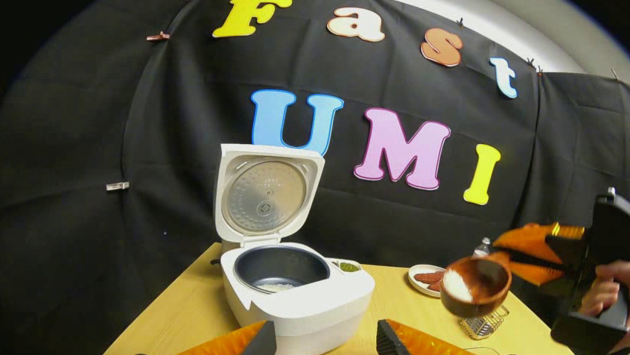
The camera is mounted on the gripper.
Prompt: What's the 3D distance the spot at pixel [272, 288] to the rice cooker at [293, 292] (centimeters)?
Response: 23.0 centimetres.

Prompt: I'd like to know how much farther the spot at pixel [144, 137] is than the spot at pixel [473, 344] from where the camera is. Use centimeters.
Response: 42.9 centimetres.

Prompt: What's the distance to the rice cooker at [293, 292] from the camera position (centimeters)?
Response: 32.3 centimetres.

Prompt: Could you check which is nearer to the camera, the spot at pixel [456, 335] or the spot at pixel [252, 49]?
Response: The spot at pixel [456, 335].

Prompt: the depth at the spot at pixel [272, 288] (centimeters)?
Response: 51.4 centimetres.

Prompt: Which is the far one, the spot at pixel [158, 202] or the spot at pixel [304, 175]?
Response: The spot at pixel [158, 202].

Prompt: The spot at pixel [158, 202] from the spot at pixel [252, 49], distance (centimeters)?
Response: 78.2 centimetres.

